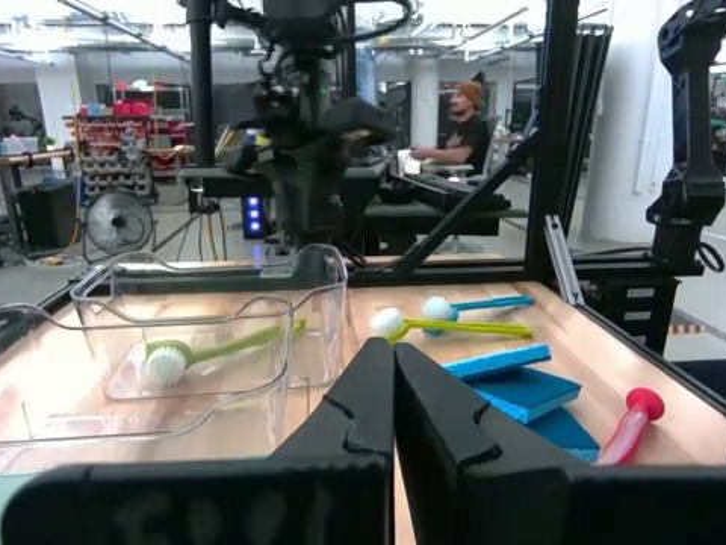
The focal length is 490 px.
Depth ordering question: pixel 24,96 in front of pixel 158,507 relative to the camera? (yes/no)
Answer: No
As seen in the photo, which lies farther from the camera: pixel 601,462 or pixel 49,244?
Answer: Pixel 49,244
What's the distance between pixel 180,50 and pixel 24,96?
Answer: 1.44 metres
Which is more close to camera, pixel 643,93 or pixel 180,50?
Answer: Pixel 643,93
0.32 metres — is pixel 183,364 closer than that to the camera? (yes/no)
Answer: No
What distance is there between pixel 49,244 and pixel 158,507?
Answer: 4.58 metres
